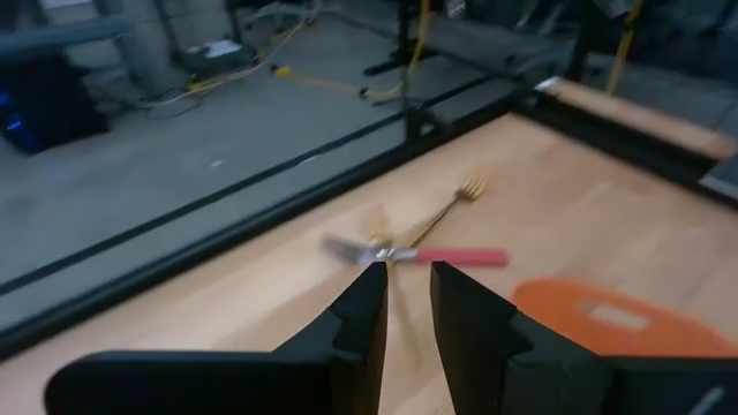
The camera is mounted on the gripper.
How far is the point at x=140, y=36 from where the picture was taken? Answer: Approximately 9.7 feet
How much more distant from the viewpoint is the point at x=332, y=167 than the point at x=420, y=150? Answer: Approximately 4.8 feet
I need the actual distance from the point at x=332, y=167 to the point at x=420, y=150, not the on-screen one. Answer: Approximately 4.9 feet
Please compare the point at x=248, y=180 and the point at x=504, y=46 and say which is nearer to the camera. Answer: The point at x=248, y=180
Work out how far the point at x=458, y=59 is from the camera's viewpoint. Answer: Approximately 9.6 feet
How much is the distance from the point at x=248, y=180 to the point at x=140, y=36? Answer: Approximately 6.7 feet
